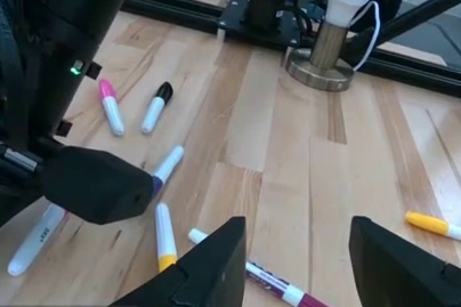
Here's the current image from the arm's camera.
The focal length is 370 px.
Input: How should I move, left or right, to get my gripper in line with the purple marker at column 306, row 298?
[a] left
[b] right
Output: b
Input: How far ahead along the tool axis is the purple marker at column 306, row 298 from the TCP?
[a] 0.059 m
[b] 0.100 m
Output: b
